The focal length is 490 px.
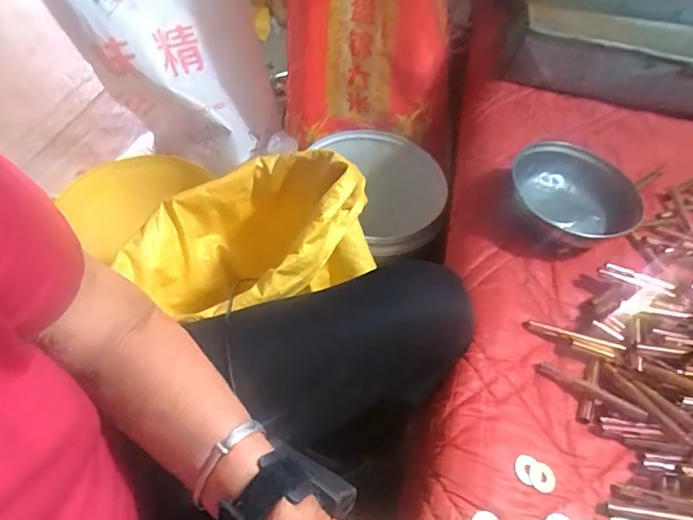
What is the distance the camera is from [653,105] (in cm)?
72.4

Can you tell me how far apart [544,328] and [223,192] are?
458 mm

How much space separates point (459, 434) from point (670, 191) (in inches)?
17.14

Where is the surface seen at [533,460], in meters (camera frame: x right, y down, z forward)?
(0.152, 0.163, 0.397)

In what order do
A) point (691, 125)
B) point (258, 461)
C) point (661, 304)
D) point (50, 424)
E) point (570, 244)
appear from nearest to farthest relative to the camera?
point (50, 424), point (258, 461), point (661, 304), point (570, 244), point (691, 125)

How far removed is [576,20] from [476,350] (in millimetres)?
817

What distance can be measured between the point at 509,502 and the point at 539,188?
360 millimetres

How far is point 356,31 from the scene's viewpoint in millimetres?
850

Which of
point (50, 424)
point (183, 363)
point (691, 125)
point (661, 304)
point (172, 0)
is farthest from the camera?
point (172, 0)

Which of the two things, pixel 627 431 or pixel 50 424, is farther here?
pixel 627 431

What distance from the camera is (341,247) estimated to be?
2.049 feet

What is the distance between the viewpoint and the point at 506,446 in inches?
15.81

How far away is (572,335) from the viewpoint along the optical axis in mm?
465

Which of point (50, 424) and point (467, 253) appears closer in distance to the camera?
point (50, 424)

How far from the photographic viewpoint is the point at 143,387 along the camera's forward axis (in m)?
0.317

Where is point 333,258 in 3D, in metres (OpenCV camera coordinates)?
(-0.018, -0.002, 0.645)

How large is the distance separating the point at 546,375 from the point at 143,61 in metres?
0.874

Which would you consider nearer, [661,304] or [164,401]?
[164,401]

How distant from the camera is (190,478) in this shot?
0.320 m

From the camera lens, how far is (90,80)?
5.640 feet

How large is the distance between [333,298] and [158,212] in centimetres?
35.5

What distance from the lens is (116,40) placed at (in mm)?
886

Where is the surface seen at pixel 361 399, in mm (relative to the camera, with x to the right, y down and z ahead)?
(14, 129, 452)
